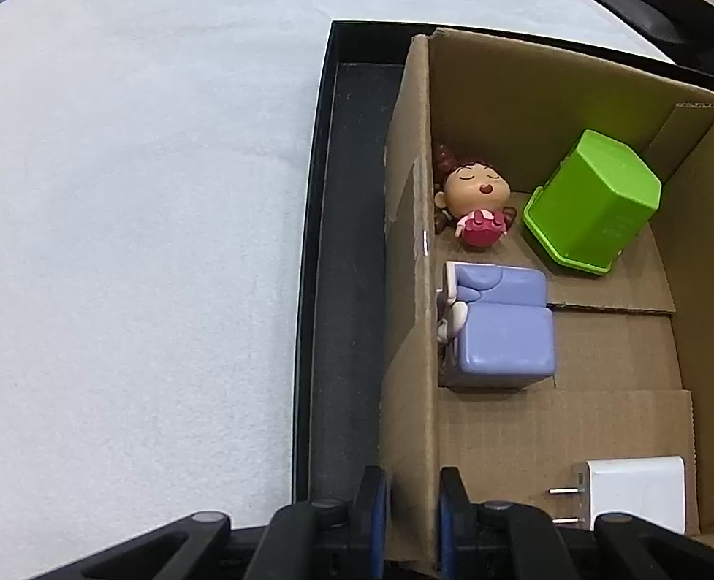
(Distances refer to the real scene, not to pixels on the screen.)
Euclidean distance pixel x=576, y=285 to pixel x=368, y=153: 125 mm
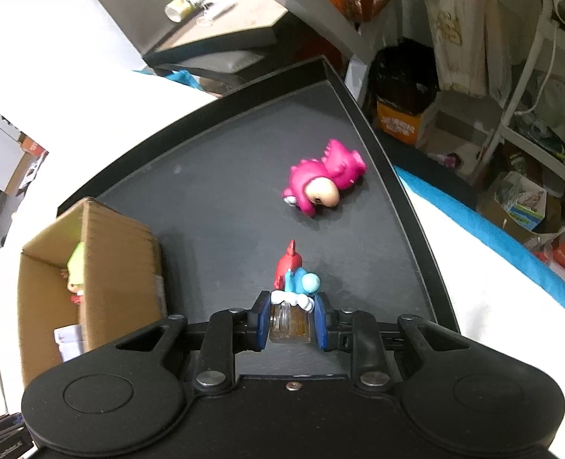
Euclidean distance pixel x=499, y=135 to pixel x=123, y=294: 599 mm
